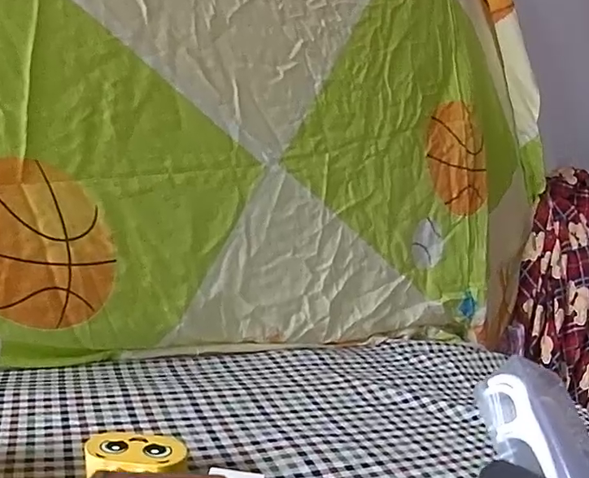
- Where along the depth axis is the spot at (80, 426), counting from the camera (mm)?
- Approx. 330 millimeters
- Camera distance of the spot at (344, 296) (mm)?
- Approx. 589 millimeters
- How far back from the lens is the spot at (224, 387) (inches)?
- Approx. 17.4 inches
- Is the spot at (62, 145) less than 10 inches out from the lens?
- Nope
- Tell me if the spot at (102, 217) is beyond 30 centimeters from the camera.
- Yep
